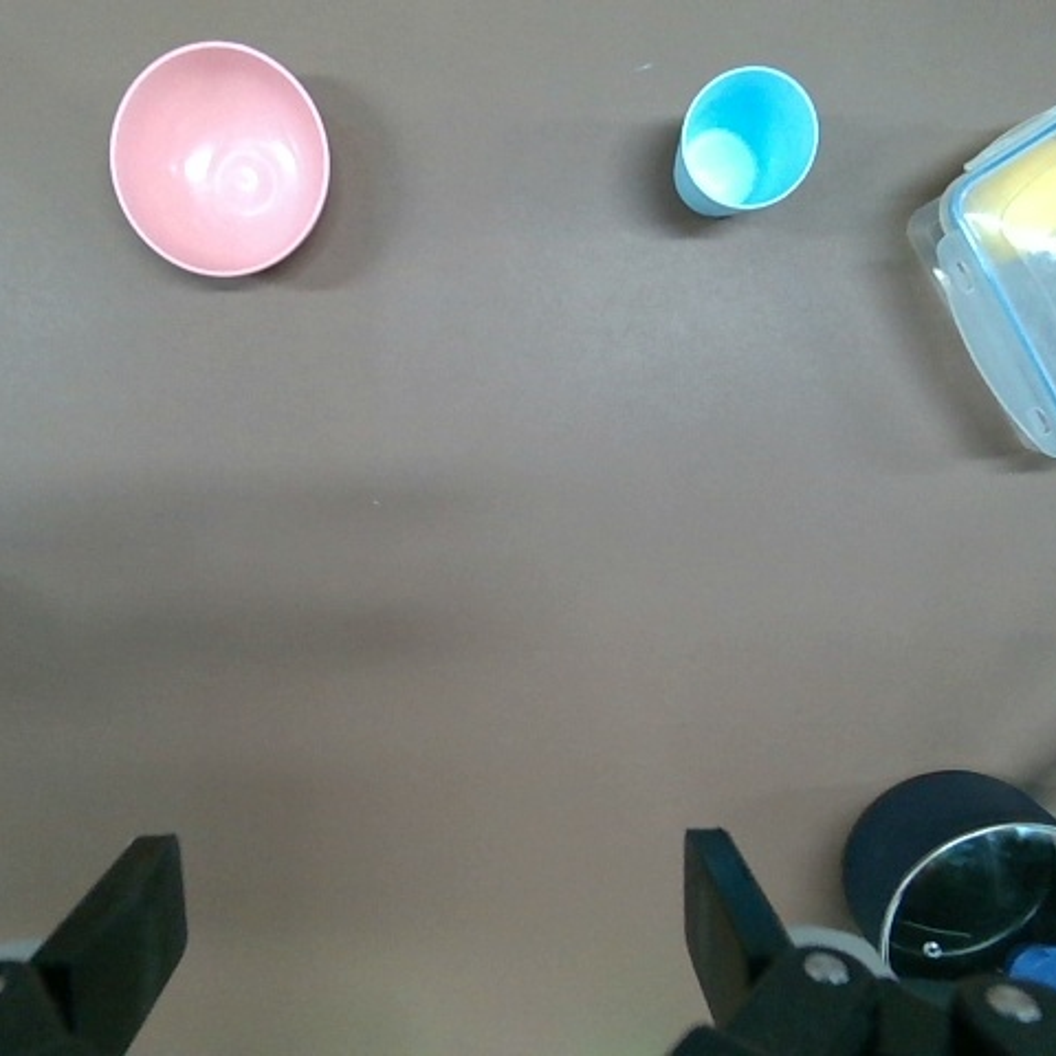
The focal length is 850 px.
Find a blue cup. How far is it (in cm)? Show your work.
Position in the image: (749, 137)
Opposite edges: (745, 69), (745, 210)
Size in pixels = 210 - 69 = 141 px
Real size ~ 8.4 cm
Distance from the camera = focal length * real size / size in pixels = 850 * 8.4 / 141 = 50.6 cm
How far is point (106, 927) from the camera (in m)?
0.12
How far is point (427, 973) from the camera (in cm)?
66.9
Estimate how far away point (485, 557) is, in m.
0.61
